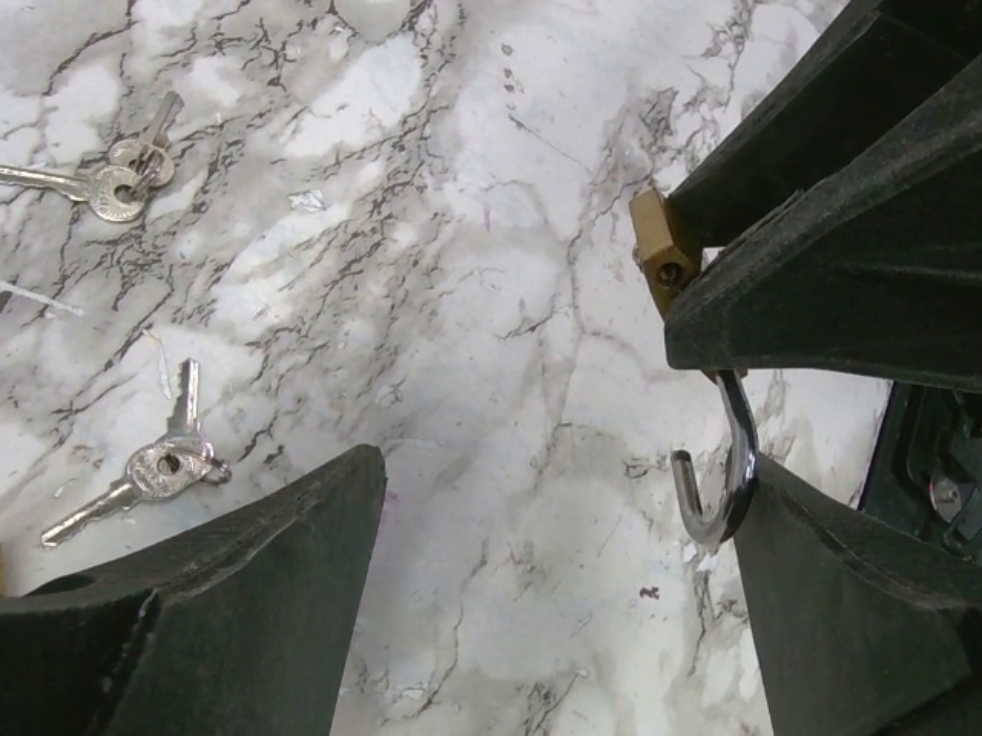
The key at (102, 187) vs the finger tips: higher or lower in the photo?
Higher.

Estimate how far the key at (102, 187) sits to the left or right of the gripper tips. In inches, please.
5 inches left.

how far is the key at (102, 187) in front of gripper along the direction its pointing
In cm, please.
7 centimeters.

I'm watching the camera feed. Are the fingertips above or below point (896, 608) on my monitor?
Above.

